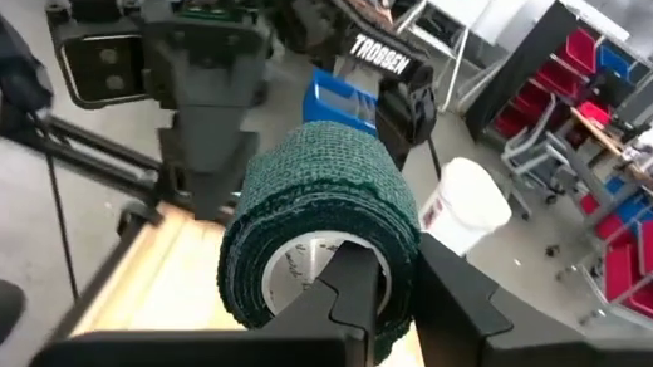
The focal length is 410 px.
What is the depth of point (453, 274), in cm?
7.7
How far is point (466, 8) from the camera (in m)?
4.361
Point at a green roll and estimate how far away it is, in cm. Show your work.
Location: (325, 189)
Opposite edges: (236, 210), (414, 258)
Size in pixels = sqrt((414 - 236)**2 + (258 - 210)**2) = 184 px
Real size ~ 4.2 cm
Depth = focal length * real size / size in pixels = 410 * 4.2 / 184 = 9.4 cm
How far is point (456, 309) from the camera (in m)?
0.068
